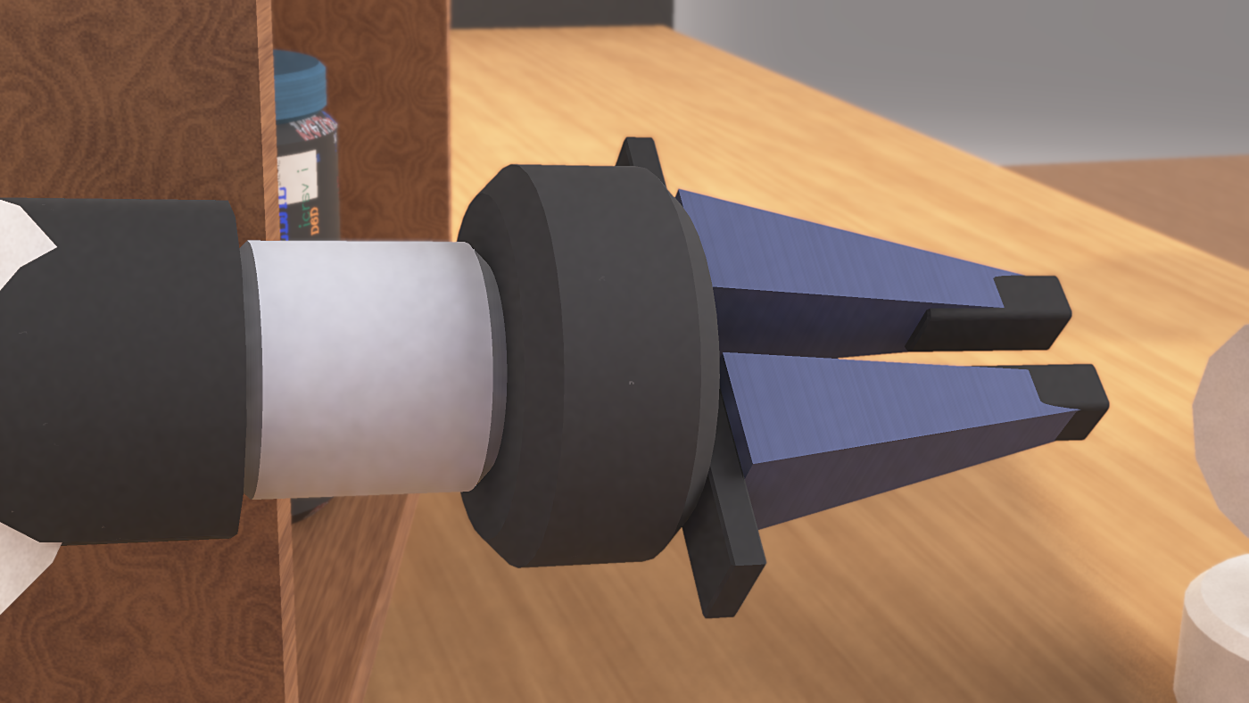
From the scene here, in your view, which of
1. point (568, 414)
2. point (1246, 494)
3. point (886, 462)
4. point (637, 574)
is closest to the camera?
point (568, 414)

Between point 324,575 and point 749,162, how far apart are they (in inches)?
28.82

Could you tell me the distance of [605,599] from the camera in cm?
56.9

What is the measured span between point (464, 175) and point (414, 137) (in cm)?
44.0

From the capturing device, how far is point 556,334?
27.0 centimetres

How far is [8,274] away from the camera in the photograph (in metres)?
0.26

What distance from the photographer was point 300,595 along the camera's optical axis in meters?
0.53

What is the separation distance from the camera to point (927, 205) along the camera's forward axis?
1114 mm

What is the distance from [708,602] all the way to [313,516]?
0.32 meters

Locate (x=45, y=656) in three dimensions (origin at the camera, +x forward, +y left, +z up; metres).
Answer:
(0.371, 0.119, -0.063)

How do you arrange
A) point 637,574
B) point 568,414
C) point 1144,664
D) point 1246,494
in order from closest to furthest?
1. point 568,414
2. point 1246,494
3. point 1144,664
4. point 637,574

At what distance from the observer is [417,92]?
0.73 meters

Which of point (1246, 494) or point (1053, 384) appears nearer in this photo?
point (1053, 384)

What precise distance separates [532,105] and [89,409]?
1.19 metres

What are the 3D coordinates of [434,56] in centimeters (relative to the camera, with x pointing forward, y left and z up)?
(72.3, 7.7, 11.9)

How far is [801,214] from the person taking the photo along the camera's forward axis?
108.4 cm

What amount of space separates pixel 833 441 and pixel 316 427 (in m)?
0.08

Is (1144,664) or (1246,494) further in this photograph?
(1144,664)

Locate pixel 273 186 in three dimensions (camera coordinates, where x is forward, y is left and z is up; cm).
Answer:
(35.1, 6.9, 3.2)

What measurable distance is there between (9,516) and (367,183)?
1.595ft

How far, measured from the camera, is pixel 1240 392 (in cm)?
46.7

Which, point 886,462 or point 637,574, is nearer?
point 886,462

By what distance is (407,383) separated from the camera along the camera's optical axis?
27.5 centimetres
